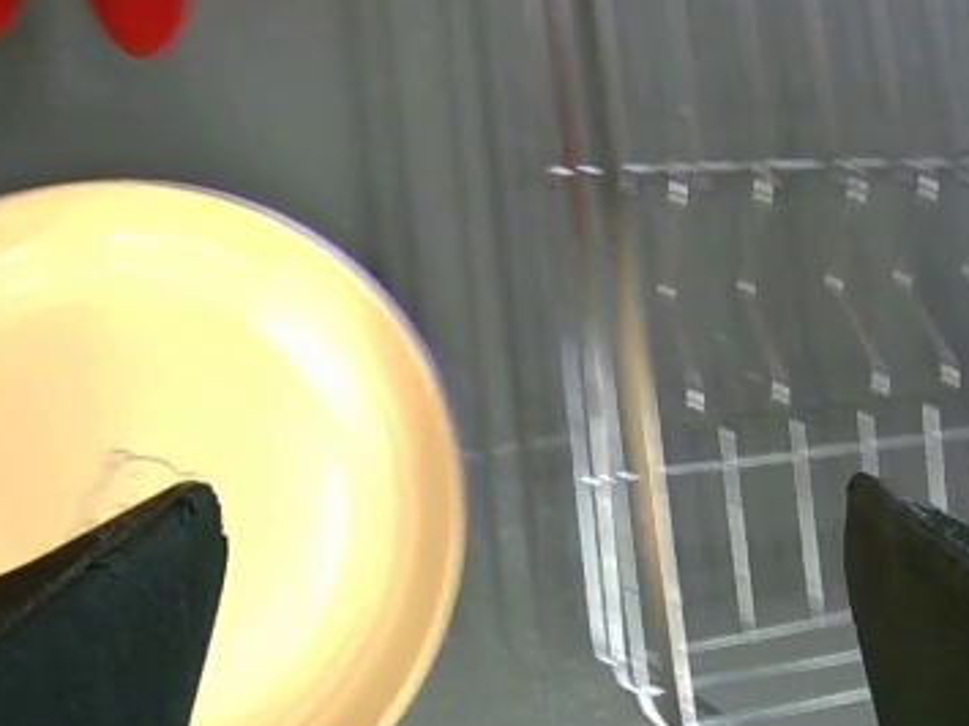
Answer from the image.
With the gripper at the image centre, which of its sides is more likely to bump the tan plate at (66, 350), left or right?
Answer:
Left
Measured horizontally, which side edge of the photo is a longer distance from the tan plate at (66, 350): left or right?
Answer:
Right
